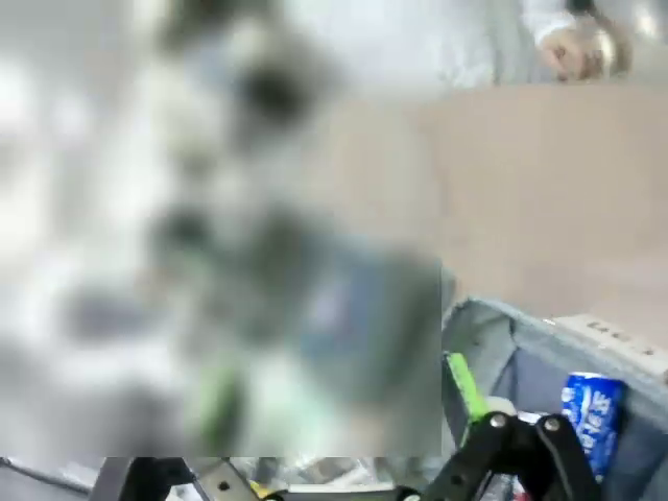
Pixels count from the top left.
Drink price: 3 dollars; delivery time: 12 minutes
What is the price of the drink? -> The drink costs 3 dollars.
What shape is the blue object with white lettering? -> A cylinder
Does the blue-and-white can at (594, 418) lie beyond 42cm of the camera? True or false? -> false
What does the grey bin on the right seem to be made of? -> It seems to be made of fabric.
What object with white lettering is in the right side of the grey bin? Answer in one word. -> Can
